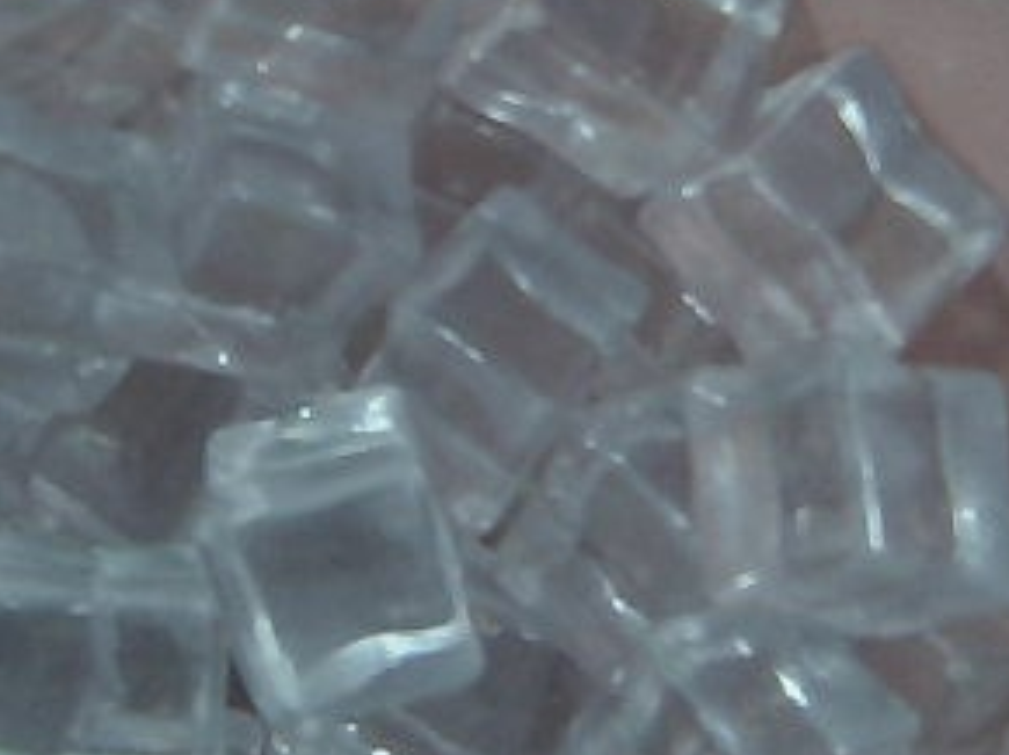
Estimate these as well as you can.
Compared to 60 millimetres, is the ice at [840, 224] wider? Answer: No.
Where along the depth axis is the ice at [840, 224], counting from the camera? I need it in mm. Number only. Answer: 163
